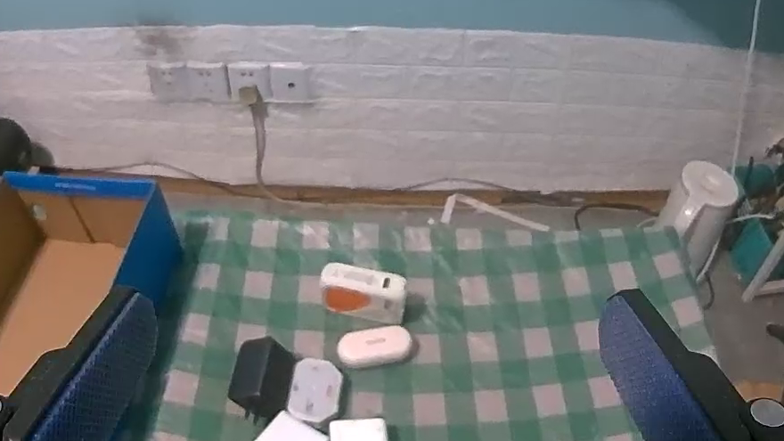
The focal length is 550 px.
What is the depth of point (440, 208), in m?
1.22
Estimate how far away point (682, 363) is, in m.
0.08
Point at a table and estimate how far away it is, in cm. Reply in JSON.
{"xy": [489, 421], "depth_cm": 47.5}
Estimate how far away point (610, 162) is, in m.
1.14
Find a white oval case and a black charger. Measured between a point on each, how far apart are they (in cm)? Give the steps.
White oval case: at (378, 348), depth: about 51.8 cm
Black charger: at (259, 374), depth: about 45.8 cm
Offset across the image: about 10.7 cm
Depth offset = 51.8 - 45.8 = 6.0 cm
Distance = sqrt(offset across the image^2 + depth offset^2) = sqrt(10.7^2 + 6.0^2) = 12.3 cm
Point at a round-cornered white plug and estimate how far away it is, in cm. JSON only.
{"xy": [317, 388], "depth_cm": 48.3}
